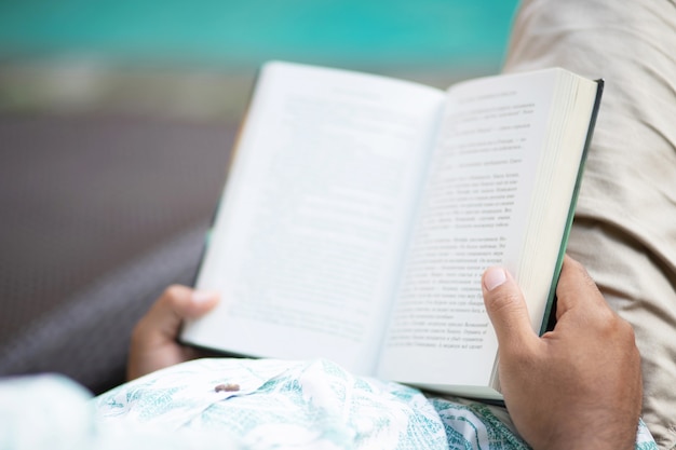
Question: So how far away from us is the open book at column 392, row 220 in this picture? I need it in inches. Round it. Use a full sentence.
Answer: From the lens, the open book at column 392, row 220 is about 28 inches away.

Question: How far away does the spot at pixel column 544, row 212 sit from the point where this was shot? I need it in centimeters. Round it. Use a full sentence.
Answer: The spot at pixel column 544, row 212 is at a depth of 62 centimeters.

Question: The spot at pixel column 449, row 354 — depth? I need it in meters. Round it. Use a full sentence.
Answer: From the viewpoint of this photo, the spot at pixel column 449, row 354 is 0.62 meters away.

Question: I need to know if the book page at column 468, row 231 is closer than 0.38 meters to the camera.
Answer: no

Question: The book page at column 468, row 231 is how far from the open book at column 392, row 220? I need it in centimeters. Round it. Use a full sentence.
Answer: The distance from the open book at column 392, row 220 to the book page at column 468, row 231 is 7 centimeters.

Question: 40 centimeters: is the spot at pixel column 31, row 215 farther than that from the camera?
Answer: yes

